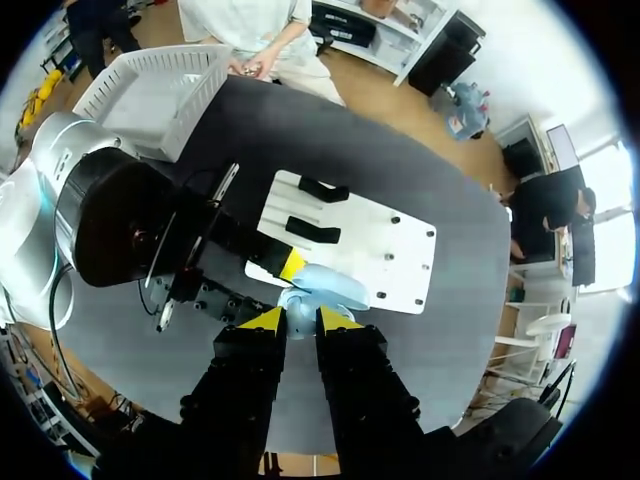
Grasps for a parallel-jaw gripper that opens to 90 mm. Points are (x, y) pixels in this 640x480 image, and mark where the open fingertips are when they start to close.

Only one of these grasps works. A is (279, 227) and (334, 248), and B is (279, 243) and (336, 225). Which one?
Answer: A

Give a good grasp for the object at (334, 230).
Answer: [[283, 214], [336, 248]]

